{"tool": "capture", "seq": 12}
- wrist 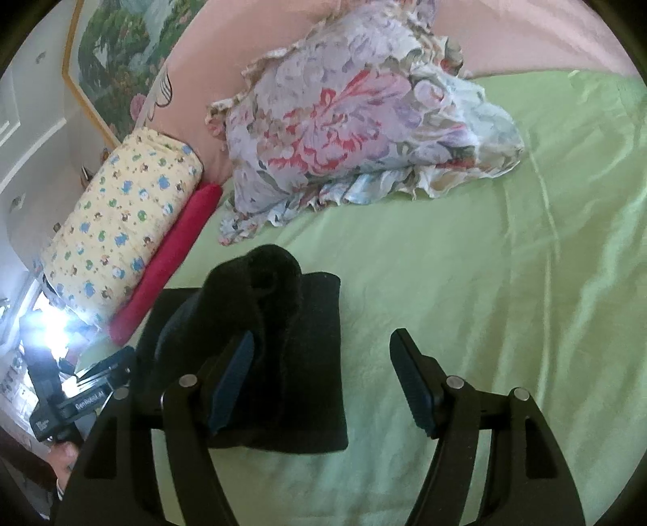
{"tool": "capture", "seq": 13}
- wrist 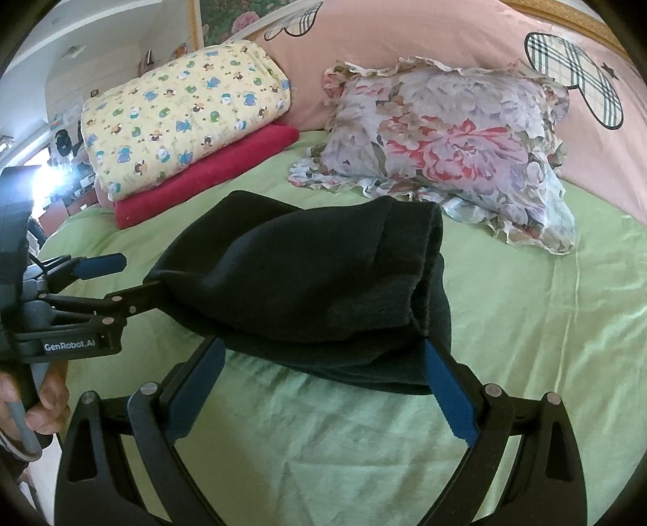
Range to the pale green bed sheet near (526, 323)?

The camera is 16cm from the pale green bed sheet near (526, 323).

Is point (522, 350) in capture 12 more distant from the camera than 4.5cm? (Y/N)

Y

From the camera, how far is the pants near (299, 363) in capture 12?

It's roughly 13cm from the lens.

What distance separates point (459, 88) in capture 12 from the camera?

It's 18cm away.

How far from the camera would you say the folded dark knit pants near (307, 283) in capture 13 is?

Depth: 14cm.

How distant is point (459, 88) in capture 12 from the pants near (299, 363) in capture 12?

The distance is about 29cm.

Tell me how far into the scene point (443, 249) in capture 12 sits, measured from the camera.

17cm.

